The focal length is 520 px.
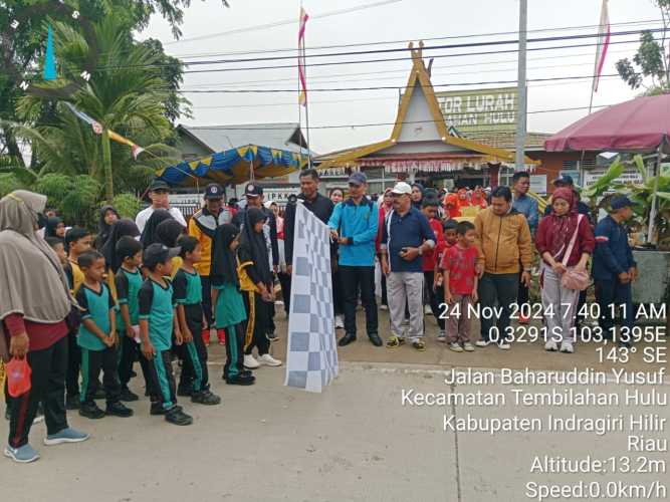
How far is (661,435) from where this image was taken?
356cm

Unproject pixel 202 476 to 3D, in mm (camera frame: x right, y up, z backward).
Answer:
(-800, -1361, -3121)

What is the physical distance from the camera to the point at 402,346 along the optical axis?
5.59m

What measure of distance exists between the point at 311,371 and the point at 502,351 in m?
2.38

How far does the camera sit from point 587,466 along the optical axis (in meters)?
3.18

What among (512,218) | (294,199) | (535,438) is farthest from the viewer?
(294,199)

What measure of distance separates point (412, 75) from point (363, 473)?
1595 centimetres

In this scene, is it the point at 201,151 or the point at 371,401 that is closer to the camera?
the point at 371,401

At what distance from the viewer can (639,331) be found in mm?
5902

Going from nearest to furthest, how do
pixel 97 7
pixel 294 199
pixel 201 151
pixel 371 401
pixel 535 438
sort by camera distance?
pixel 535 438 → pixel 371 401 → pixel 294 199 → pixel 97 7 → pixel 201 151

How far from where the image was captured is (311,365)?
13.1 feet

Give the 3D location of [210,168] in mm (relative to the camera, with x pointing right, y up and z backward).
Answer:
(-2918, 1941, -12117)

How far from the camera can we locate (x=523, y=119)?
11539mm

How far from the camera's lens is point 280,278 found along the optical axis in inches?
270

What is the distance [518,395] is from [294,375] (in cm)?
185

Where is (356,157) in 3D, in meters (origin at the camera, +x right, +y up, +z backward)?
(0.69, 3.09, -17.03)

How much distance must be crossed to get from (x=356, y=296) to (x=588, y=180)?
31.1 feet

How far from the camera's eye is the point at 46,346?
333cm

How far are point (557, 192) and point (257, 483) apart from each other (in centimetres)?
417

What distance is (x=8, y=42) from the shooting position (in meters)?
18.6

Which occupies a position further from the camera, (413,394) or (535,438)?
(413,394)

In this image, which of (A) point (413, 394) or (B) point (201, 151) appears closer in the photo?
(A) point (413, 394)

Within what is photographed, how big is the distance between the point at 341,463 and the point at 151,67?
41.6 feet
